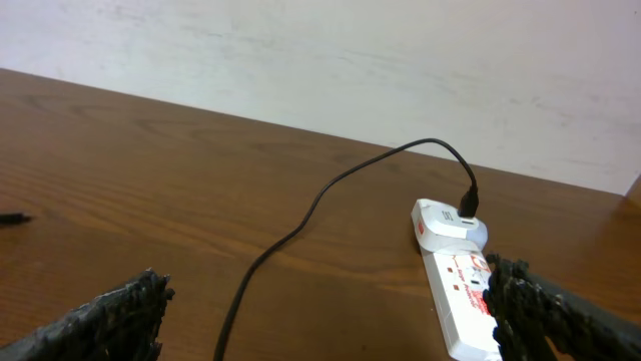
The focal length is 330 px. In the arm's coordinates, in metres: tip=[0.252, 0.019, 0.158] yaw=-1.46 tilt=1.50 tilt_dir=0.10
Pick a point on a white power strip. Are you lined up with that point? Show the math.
White power strip: pixel (451, 235)
Going straight down, the gripper lands: below the image
Error right in the image ≈ 0.152 m
Error up in the image ≈ 0.194 m
Image right, in the arm's axes = (cos(yaw), sin(yaw)) = (cos(-1.46), sin(-1.46)) = (0.111, -0.994)
Image up, in the arm's axes = (-sin(yaw), cos(yaw)) = (0.994, 0.111)
Move = error right * image right + error up * image up = 0.152 * (0.111, -0.994) + 0.194 * (0.994, 0.111) = (0.210, -0.130) m
Target = tip + move = (0.252, 0.019) + (0.210, -0.130) = (0.462, -0.111) m
Length of the move = sqrt(0.210^2 + (-0.130)^2) = 0.247 m
Lined up (within 0.02 m)? 0.247 >= 0.02, so no
